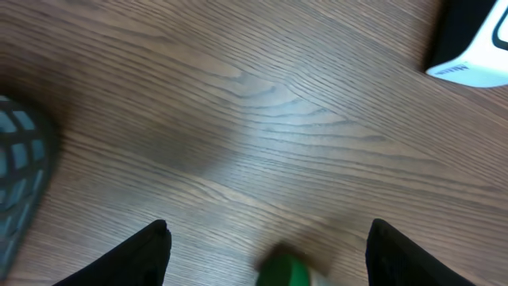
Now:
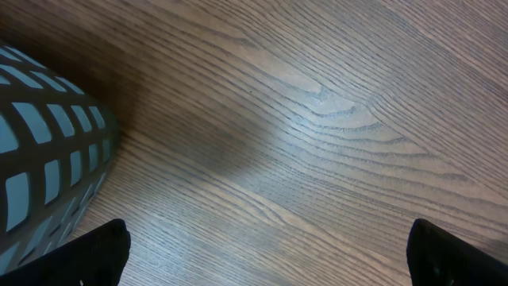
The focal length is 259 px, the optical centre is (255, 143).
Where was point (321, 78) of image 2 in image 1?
[239, 64]
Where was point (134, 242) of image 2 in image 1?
[88, 236]
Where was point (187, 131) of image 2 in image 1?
[123, 126]
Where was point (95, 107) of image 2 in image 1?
[22, 112]
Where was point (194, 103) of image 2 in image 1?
[126, 100]
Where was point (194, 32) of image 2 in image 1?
[115, 34]
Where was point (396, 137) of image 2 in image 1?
[316, 109]
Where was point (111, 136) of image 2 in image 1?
[44, 137]
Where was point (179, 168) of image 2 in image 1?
[121, 161]
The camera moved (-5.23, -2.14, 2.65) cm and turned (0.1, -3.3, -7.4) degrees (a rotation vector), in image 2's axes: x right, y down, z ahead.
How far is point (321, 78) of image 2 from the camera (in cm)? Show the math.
Same point in image 1: (239, 64)
Lens distortion: small
Corrected for the turn = (239, 64) rotated by (-0.1, 3.3, 7.4) degrees = (264, 64)
Shift in x = 264 - 321 = -57 px
Pixels from centre = 264 - 255 = 9 px
Depth = (focal length * move right - pixels from centre * move ahead) / shift = (259 * (-5.23) - 9 * 2.65) / (-57) = (-1354.57 - 23.85) / (-57) = -1378.42 / (-57) = 24.2 cm
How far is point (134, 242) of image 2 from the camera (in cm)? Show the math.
Same point in image 1: (88, 236)
Lens distortion: small
Corrected for the turn = (88, 236) rotated by (-0.1, 3.3, 7.4) degrees = (98, 213)
Shift in x = 98 - 134 = -36 px
Pixels from centre = 98 - 255 = -157 px
Depth = (focal length * move right - pixels from centre * move ahead) / shift = (259 * (-5.23) - (-157) * 2.65) / (-36) = (-1354.57 - (-416.05)) / (-36) = -938.52 / (-36) = 26.1 cm
